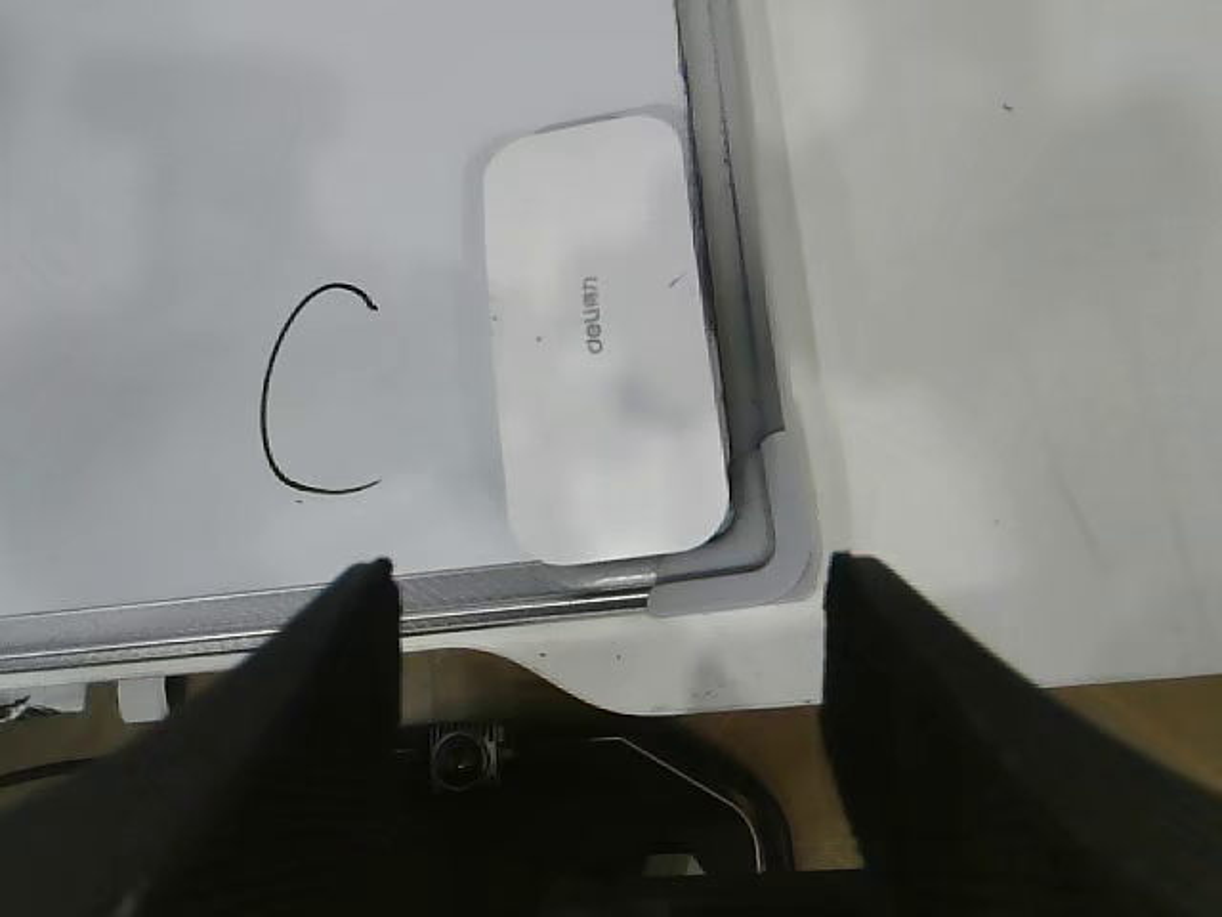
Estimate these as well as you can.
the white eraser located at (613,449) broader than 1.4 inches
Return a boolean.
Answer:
true
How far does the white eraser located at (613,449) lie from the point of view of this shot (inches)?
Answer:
9.9
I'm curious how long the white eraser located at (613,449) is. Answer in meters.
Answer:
0.128
